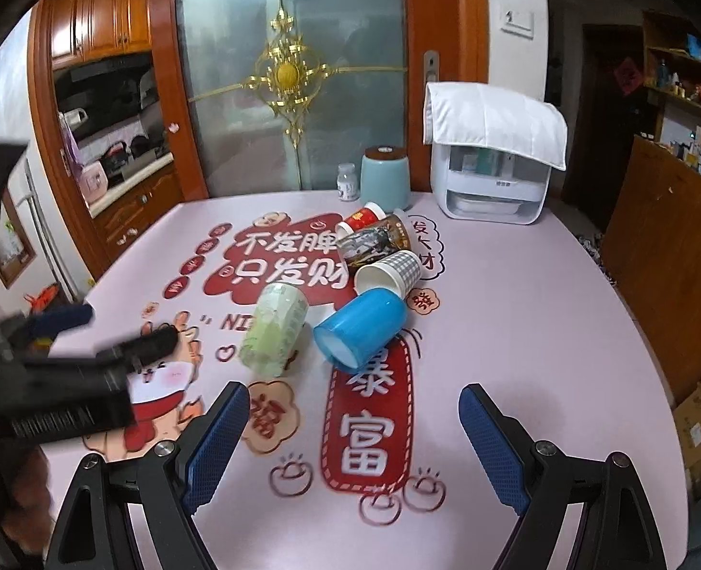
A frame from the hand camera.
How far is the red cup at (360, 218) to the dark printed cup at (375, 242)? -> Roughly 3.4 inches
What's the distance to the red cup at (360, 218) from the camera position? -> Roughly 19.9 inches
Find the real distance, not the image one, between the white checked paper cup at (389, 271) and the pale green cup at (273, 328). -> Roughly 6.2 inches
Measure how far the blue cup at (363, 327) and the tablecloth at (533, 317) are from each other. -> Roughly 10.8 inches
Tell me the distance from the viewpoint to the pale green cup at (273, 328). -> Roughly 12.8 inches
Please determine how far apart the teal canister at (384, 177) and the small jar at (347, 183) are. -> Roughly 4.8 inches
